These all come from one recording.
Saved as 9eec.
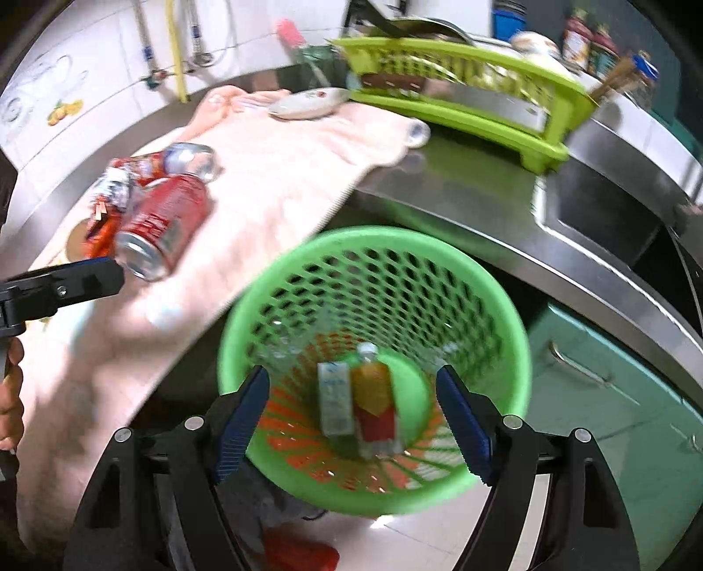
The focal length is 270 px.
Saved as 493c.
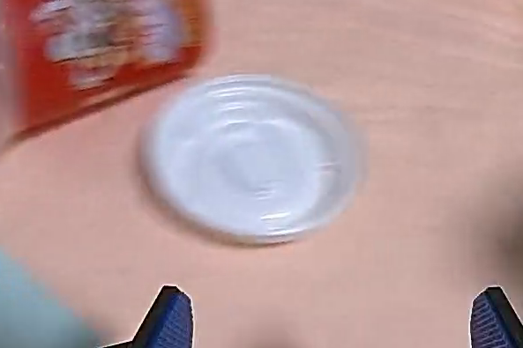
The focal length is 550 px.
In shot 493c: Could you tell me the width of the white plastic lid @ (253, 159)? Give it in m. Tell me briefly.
Roughly 0.095 metres.
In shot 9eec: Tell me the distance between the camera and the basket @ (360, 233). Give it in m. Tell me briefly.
Maybe 0.287 metres.
